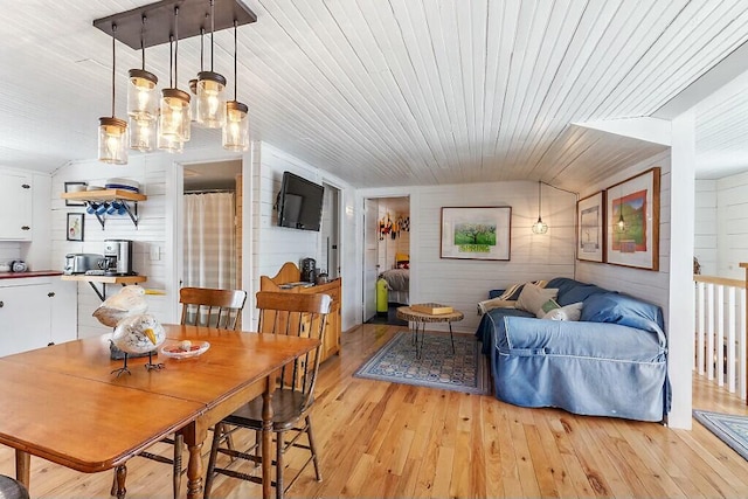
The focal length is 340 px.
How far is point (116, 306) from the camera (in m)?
1.51
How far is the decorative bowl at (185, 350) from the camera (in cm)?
149.8
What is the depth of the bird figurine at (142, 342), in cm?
129.0
